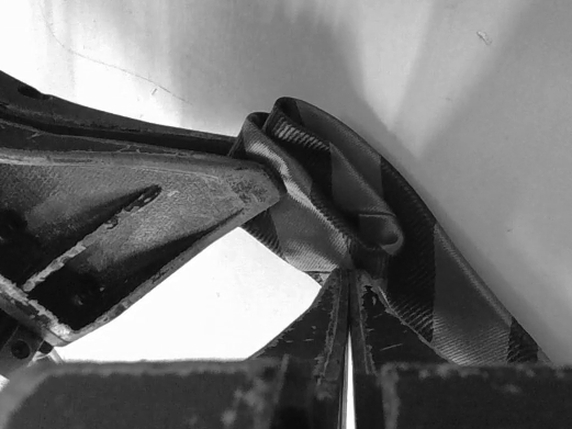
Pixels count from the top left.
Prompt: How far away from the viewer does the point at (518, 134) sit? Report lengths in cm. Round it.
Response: around 11 cm

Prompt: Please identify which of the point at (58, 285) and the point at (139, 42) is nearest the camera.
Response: the point at (58, 285)

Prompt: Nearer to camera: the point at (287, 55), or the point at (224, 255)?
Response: the point at (287, 55)

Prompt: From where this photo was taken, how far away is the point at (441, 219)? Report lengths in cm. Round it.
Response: around 13 cm

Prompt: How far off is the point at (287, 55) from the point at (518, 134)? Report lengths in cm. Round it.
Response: around 8 cm

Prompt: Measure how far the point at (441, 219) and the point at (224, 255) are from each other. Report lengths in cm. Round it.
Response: around 12 cm

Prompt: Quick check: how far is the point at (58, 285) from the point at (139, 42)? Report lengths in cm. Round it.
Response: around 13 cm

